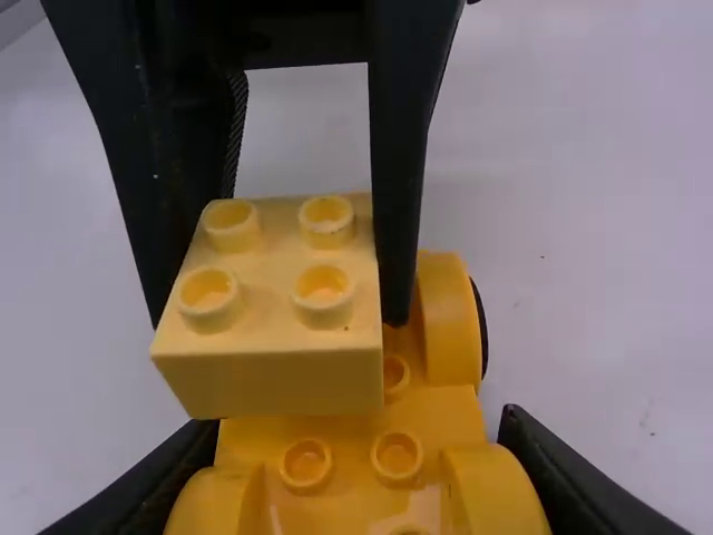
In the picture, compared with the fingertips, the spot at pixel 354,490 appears lower.
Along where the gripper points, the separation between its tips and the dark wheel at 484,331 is 1.1 centimetres.
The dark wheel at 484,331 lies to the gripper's right.
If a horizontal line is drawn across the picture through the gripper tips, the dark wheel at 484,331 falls above it.
